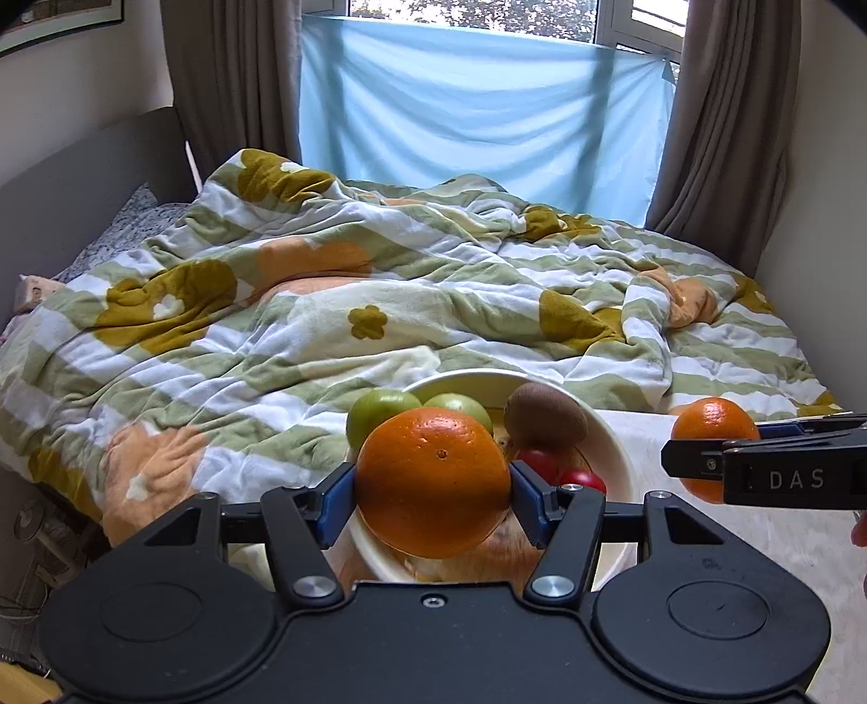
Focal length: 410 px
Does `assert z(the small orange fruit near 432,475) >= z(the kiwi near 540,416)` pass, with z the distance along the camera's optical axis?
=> no
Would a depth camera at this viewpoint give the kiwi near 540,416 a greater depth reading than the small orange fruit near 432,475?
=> yes
